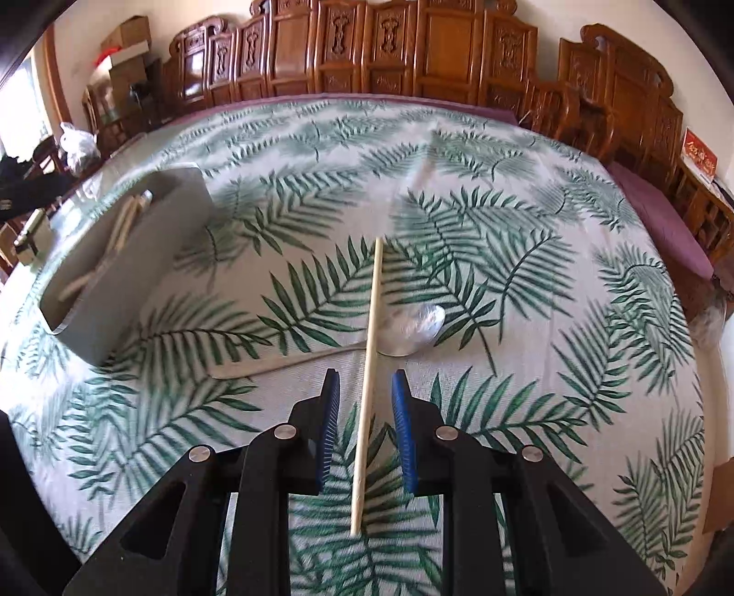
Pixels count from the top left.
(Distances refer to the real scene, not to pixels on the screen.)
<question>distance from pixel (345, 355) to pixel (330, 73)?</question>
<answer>around 1.305 meters</answer>
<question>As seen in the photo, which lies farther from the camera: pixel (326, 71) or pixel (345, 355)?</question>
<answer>pixel (326, 71)</answer>
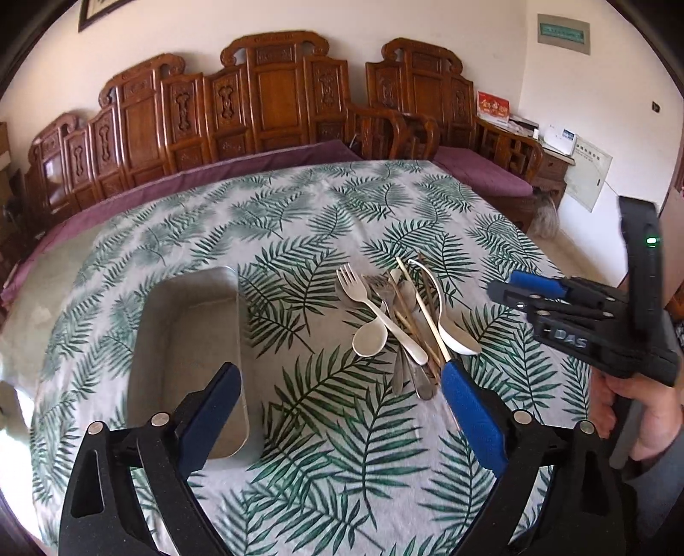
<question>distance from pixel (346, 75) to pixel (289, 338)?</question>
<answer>around 1.313 meters</answer>
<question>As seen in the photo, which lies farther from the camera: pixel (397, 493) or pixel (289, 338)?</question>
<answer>pixel (289, 338)</answer>
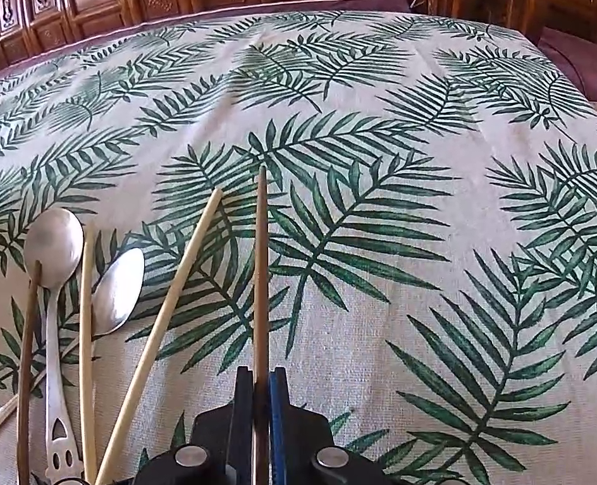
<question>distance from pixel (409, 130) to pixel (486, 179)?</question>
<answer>around 0.064 meters</answer>
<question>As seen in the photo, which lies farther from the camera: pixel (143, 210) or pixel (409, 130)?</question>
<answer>pixel (409, 130)</answer>
